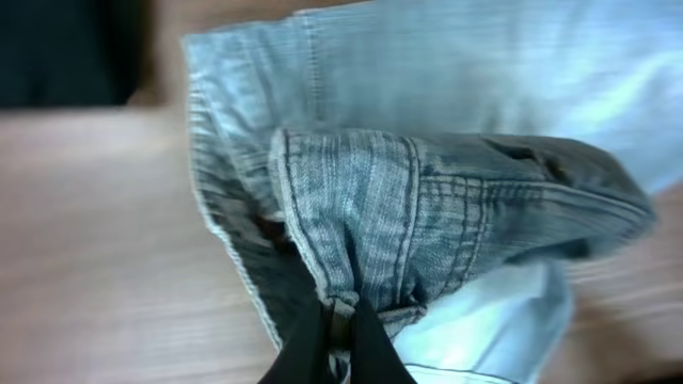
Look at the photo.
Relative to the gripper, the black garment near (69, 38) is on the left.
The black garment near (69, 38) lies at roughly 223 mm from the camera.
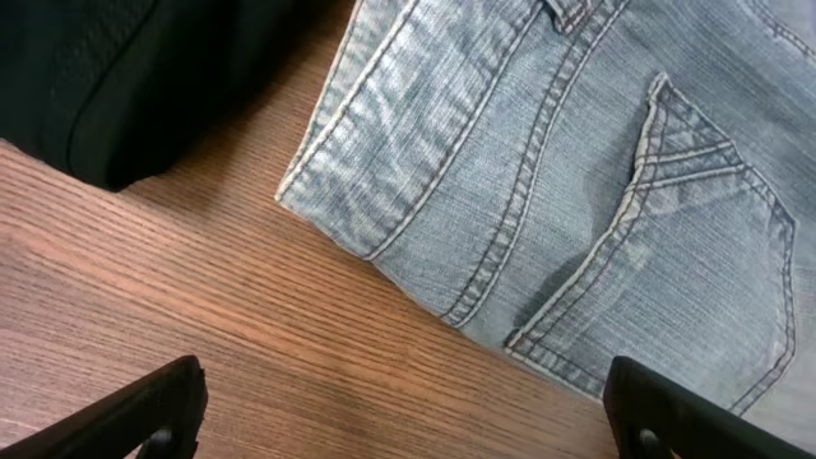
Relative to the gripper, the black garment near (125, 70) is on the left.
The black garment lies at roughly 123 mm from the camera.
